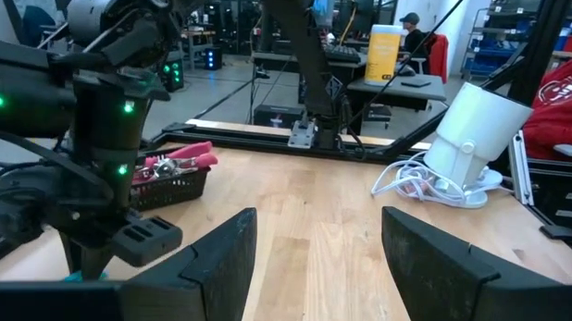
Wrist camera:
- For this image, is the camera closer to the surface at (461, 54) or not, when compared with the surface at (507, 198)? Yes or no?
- no
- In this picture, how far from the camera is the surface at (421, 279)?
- The depth is 7.8cm.
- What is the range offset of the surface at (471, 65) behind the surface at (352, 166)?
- By about 423.1cm.
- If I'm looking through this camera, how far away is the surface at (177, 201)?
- 46.0cm from the camera.
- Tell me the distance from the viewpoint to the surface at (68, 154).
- The surface at (68, 154) sits about 25.9cm away.
